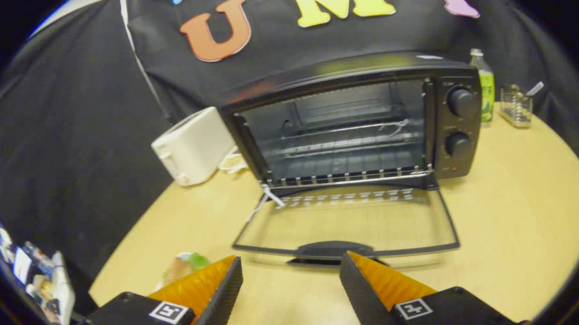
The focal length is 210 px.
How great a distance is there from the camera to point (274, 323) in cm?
15.9

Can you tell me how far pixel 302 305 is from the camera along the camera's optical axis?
175 millimetres

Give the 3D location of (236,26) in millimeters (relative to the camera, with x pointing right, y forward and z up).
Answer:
(-197, 625, 594)

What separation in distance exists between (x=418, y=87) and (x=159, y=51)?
3.326 ft

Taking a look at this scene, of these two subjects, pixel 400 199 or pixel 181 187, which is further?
pixel 181 187

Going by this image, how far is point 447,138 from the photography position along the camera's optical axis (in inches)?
8.21

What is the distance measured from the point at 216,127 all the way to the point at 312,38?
0.46m

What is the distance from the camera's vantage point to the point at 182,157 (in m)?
0.46

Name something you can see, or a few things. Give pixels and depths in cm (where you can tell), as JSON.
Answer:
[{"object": "food", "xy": [185, 264]}, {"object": "table", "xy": [520, 231]}, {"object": "small clear holder", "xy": [515, 106]}, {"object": "bottle", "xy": [486, 86]}, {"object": "rack", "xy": [344, 143]}, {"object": "white toaster", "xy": [193, 145], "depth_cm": 46.5}]

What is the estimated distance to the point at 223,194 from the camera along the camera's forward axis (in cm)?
42.9

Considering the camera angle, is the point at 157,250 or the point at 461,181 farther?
the point at 157,250

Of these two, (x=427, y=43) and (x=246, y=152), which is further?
(x=427, y=43)

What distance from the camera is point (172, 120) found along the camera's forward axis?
908 mm

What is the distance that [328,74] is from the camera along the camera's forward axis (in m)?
0.24

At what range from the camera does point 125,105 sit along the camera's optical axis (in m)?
0.70

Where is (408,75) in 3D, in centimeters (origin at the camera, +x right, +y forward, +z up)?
(12.2, 18.1, 10.7)

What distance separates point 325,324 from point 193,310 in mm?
154

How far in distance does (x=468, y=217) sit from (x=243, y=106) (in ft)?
1.11
